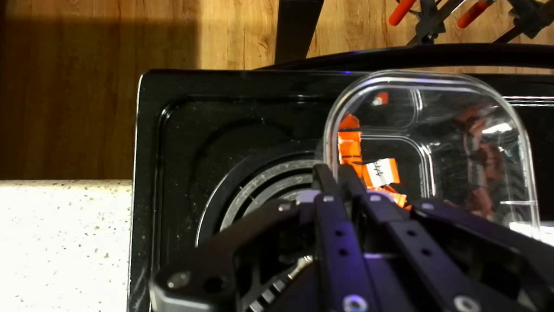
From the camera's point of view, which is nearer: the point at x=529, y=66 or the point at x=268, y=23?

The point at x=529, y=66

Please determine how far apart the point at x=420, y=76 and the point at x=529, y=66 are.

Roughly 297 millimeters

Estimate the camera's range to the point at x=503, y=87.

Roughly 286 millimeters

